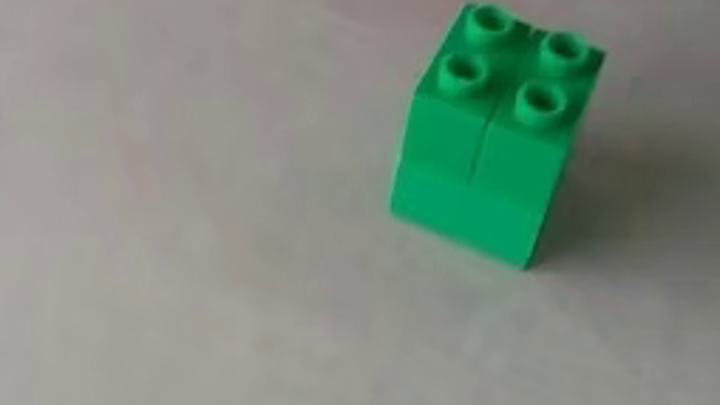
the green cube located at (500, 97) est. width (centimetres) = 3
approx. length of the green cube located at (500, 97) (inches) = 2
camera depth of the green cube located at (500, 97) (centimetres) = 21
